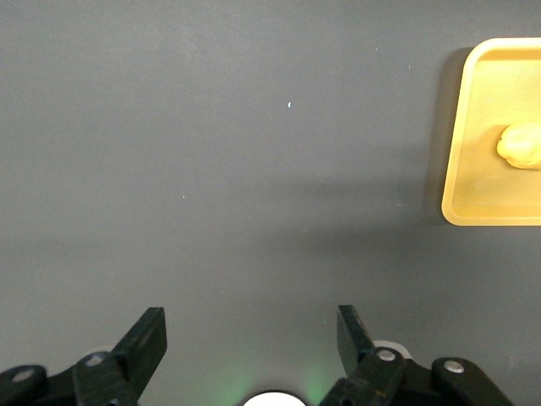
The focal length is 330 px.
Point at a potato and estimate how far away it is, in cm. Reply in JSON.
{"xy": [519, 144], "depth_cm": 45.8}
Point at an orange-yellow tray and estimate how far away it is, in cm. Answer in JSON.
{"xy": [487, 192], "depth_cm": 51.3}
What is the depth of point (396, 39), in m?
0.45
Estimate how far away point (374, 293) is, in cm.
57.3
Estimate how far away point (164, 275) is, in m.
0.57
